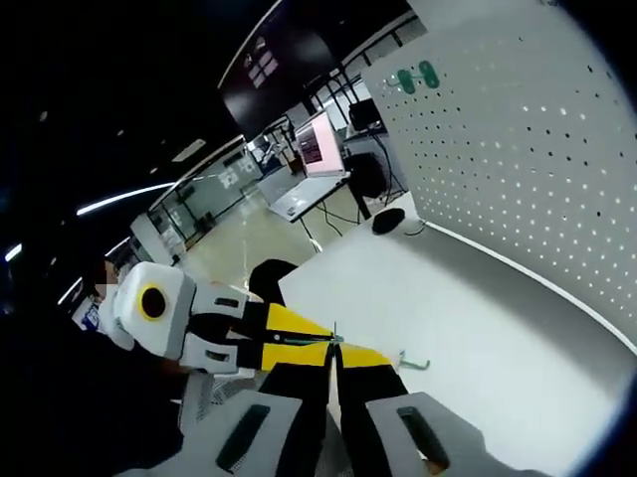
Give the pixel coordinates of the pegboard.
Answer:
[537,159]

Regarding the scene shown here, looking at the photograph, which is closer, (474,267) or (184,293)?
(184,293)

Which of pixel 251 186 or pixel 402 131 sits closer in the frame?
pixel 402 131

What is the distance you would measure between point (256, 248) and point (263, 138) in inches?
117.85

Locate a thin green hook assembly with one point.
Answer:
(333, 336)

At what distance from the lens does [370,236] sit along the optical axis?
54.6cm

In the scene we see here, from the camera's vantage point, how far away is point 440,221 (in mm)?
407

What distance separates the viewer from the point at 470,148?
0.756 ft

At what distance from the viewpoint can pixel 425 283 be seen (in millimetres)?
344

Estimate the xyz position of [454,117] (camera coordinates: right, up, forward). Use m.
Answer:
(0.175, 0.178, 0.219)

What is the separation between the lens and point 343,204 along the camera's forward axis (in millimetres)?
2991

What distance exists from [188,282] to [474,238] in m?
0.44

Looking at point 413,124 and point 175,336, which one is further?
point 413,124

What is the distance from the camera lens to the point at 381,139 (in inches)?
83.56

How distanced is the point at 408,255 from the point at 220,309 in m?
0.37

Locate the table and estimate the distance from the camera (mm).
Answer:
(478, 298), 262 mm

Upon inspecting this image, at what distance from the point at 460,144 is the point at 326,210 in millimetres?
2874

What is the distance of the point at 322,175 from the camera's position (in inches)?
31.87

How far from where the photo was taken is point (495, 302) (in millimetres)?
238

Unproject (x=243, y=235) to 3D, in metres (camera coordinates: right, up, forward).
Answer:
(-1.803, 0.181, 4.096)
